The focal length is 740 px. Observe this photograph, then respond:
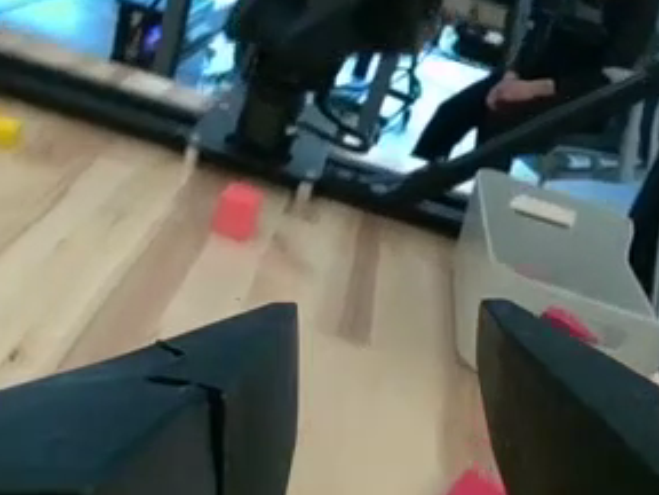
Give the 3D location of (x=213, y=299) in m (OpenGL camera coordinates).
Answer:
(-0.078, -0.034, -0.504)

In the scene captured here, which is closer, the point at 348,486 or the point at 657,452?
the point at 657,452

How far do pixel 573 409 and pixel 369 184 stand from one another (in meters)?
0.635

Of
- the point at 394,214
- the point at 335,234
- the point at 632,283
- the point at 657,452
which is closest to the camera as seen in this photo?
the point at 657,452

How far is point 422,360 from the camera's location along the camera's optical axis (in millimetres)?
515

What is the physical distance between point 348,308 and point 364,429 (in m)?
0.124

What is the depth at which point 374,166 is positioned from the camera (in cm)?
74.4

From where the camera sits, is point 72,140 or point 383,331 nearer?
point 383,331

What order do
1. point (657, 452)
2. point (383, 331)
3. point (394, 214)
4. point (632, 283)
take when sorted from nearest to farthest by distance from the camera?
point (657, 452) < point (383, 331) < point (632, 283) < point (394, 214)

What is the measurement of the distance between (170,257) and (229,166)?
17.7 centimetres

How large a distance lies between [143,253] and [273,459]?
459mm

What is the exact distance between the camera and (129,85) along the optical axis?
80.3 centimetres

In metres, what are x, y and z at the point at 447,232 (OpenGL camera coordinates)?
(0.111, 0.015, -0.699)

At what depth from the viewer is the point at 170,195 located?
612mm

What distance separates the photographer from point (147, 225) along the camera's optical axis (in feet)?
1.836

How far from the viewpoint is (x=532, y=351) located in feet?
0.283

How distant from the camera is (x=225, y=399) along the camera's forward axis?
0.071 metres

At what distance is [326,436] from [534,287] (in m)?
0.166

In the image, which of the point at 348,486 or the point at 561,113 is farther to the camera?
the point at 561,113

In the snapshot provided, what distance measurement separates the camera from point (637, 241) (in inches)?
26.99

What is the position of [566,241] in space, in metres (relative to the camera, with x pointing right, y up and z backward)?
(0.209, 0.006, -0.656)

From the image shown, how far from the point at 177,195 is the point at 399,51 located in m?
0.299

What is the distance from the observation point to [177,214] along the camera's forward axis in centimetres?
59.2
